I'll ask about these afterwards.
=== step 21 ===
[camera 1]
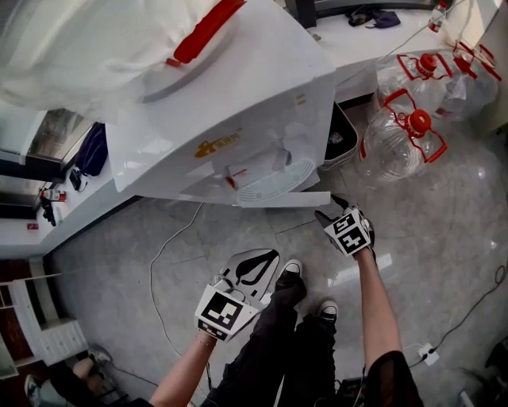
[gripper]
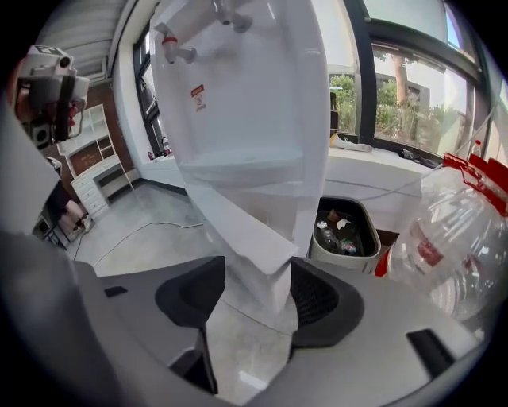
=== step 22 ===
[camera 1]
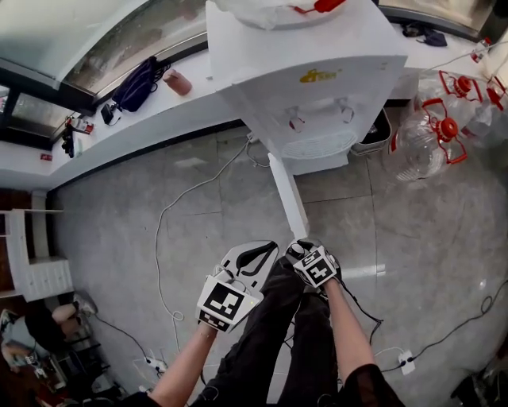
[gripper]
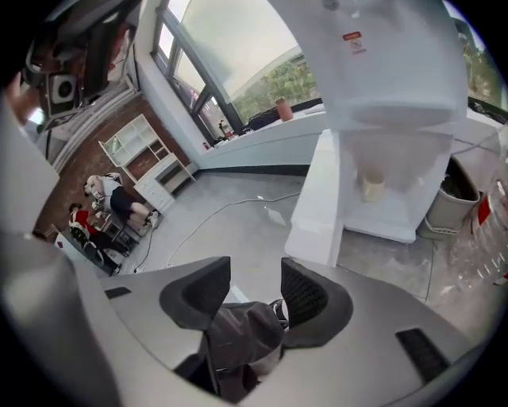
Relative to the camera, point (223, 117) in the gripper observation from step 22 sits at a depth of 1.443 m.
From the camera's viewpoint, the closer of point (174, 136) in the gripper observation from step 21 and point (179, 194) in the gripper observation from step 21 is point (174, 136) in the gripper observation from step 21.
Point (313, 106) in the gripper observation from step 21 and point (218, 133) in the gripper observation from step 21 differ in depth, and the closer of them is point (313, 106) in the gripper observation from step 21.
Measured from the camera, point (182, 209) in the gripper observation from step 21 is 0.931 m away.
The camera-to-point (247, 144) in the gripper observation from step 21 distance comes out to 0.179 m.
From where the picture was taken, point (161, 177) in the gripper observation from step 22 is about 2.467 m away.
